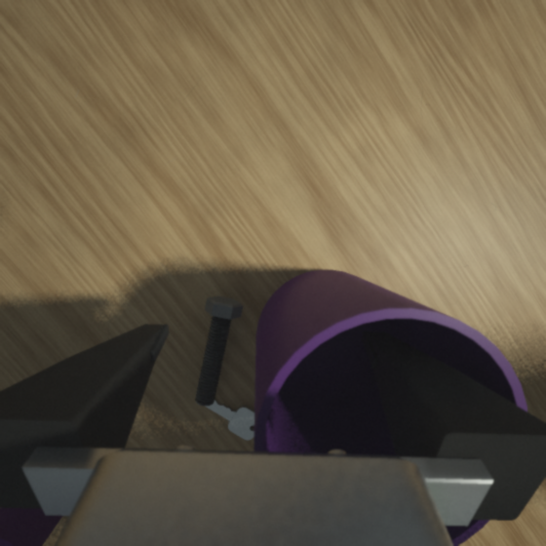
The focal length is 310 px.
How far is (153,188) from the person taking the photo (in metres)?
0.18

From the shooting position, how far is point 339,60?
18.0 cm

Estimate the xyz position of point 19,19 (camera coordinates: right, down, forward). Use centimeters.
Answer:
(-13.7, -13.7, 16.9)

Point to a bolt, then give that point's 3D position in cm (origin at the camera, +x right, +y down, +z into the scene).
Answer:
(215, 345), at (-3.3, 4.2, 18.2)

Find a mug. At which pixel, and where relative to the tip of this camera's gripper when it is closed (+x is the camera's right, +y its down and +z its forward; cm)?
(342,370), offset (4.7, 3.6, 6.1)

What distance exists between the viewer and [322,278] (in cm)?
16.2

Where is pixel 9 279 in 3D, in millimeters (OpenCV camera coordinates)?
(-156, 4, 186)

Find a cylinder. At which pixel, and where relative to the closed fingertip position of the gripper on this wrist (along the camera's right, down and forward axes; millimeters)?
(25,526), offset (-129, 110, 31)

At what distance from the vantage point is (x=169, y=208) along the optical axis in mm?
185

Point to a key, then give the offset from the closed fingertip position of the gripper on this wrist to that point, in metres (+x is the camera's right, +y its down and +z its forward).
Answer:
(237, 418), offset (-0.019, 0.067, 0.063)

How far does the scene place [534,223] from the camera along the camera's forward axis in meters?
0.20

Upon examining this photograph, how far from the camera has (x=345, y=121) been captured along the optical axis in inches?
7.23

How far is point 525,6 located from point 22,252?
12.74 inches

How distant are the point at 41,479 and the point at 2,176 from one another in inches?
7.01

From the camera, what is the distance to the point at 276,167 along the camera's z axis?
185 mm

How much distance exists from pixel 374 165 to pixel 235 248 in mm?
97

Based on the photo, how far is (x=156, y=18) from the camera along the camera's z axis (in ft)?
0.57

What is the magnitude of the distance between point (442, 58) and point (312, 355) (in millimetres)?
190
